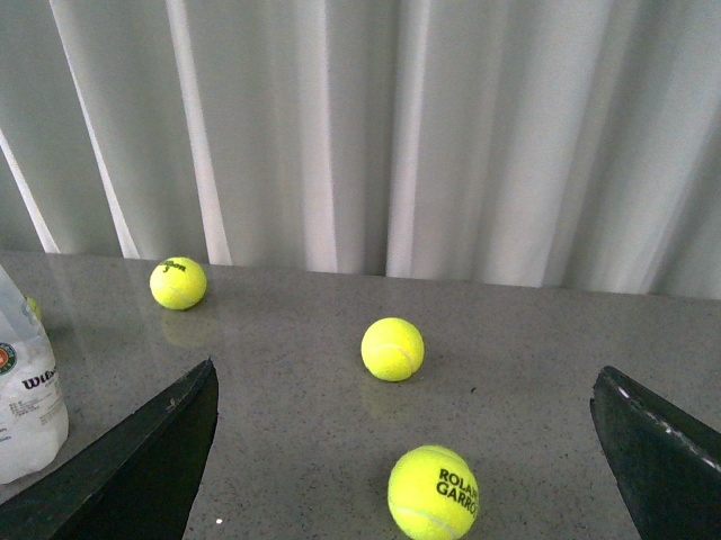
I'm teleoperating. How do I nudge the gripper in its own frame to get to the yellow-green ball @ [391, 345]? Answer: 0.022 m to the right, 0.218 m down and 0.281 m forward.
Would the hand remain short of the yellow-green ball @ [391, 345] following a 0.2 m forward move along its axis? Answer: Yep.
